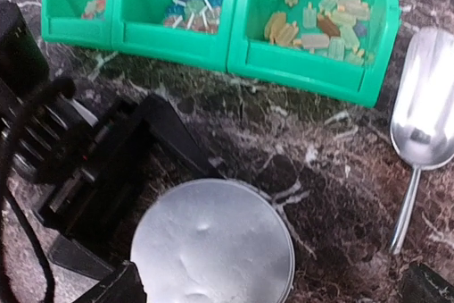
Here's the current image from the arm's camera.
**Which edge should a side-to-side scan start from, right or left, if the candies is meant to come after the jar?**
left

**If my eyes are on the jar and I'm where the camera is, should I glance right or left to spot the candies?**
right

**Which half of a mirrored copy of this photo contains the part of the green bin at pixel [296, 74], right or left?**
left

**If the camera were focused on the candies, would switching to the jar mean focusing nearer?**
yes

**Compared with the candies, does the jar need the focus ring turned more toward minimum focus?**
yes

